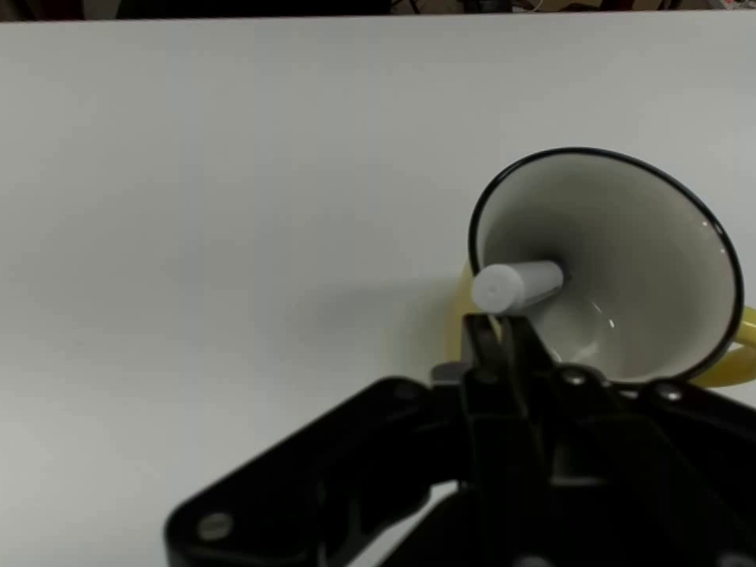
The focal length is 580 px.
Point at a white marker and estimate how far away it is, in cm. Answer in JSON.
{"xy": [509, 286], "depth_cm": 17.9}
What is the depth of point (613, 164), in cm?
22.2
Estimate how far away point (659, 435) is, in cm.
10.1
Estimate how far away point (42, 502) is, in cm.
23.0
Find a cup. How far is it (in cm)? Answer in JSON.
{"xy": [646, 316], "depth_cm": 24.5}
